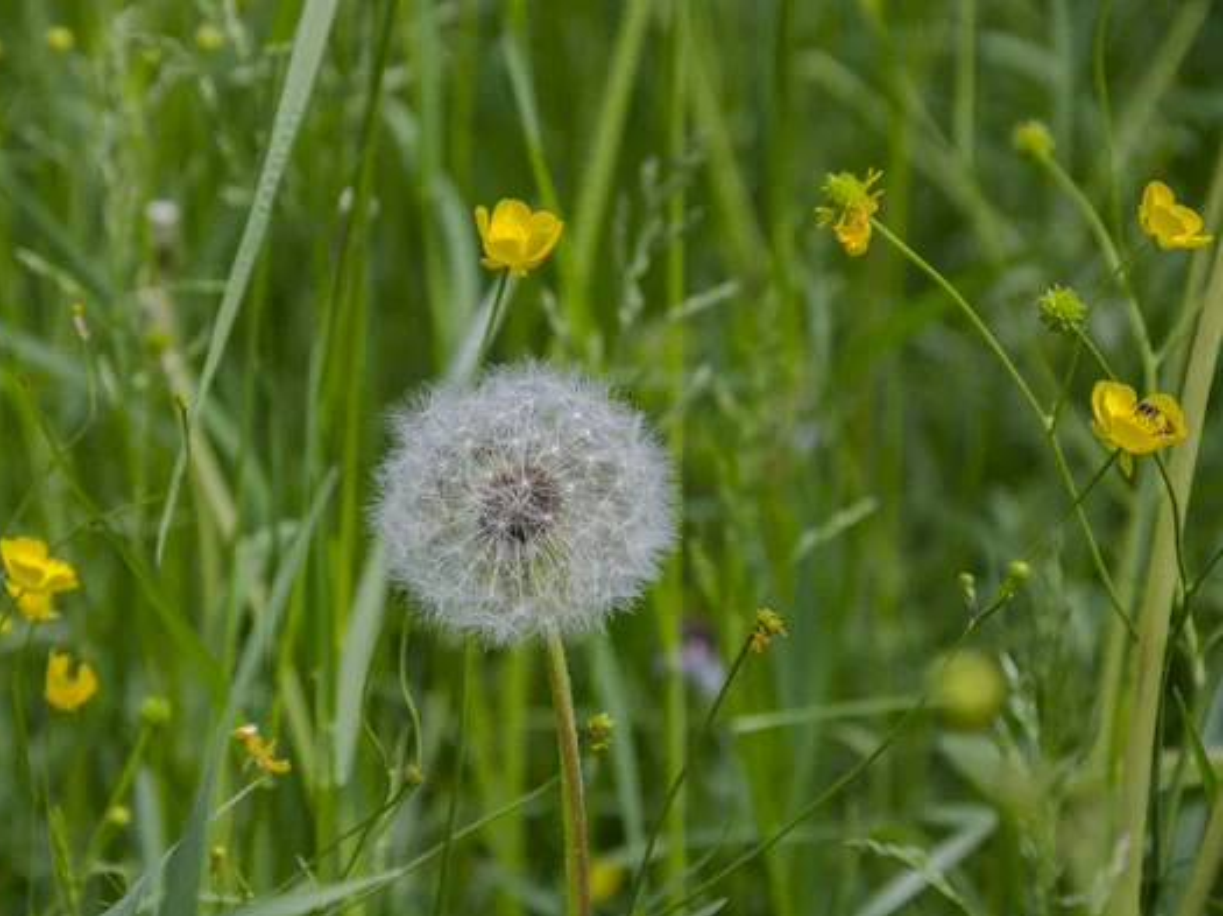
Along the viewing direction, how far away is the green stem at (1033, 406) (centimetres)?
about 44.5 centimetres
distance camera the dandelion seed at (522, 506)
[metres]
about 0.417 metres
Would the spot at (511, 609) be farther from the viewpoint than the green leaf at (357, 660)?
no
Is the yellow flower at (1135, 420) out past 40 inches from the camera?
no
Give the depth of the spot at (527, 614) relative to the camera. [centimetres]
about 40.9 centimetres
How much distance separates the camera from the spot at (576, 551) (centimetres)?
about 41.9 centimetres
